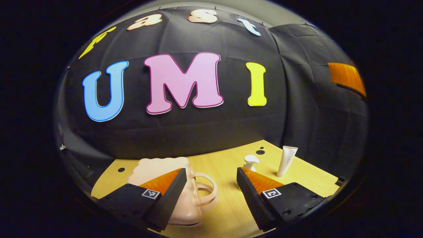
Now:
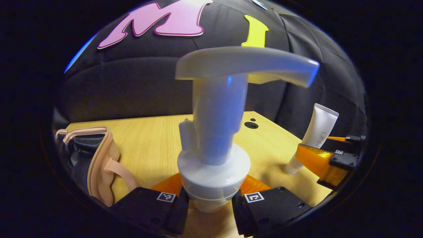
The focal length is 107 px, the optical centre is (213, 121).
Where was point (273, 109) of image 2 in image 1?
[277, 134]
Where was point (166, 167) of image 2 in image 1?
[221, 180]
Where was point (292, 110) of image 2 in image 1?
[292, 132]
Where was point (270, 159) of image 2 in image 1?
[268, 170]
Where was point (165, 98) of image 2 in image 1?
[207, 144]
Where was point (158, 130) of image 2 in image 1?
[207, 163]
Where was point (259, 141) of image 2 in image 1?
[264, 162]
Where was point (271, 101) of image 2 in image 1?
[274, 130]
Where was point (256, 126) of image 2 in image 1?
[263, 152]
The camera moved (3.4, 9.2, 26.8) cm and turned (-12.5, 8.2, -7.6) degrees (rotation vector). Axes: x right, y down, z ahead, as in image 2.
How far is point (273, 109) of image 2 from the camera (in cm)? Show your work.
Same point in image 1: (277, 134)
Lens distortion: too large to triangulate
Depth ≈ 59.2 cm
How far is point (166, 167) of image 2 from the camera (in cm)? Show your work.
Same point in image 1: (221, 180)
Lens distortion: too large to triangulate
Depth ≈ 18.0 cm
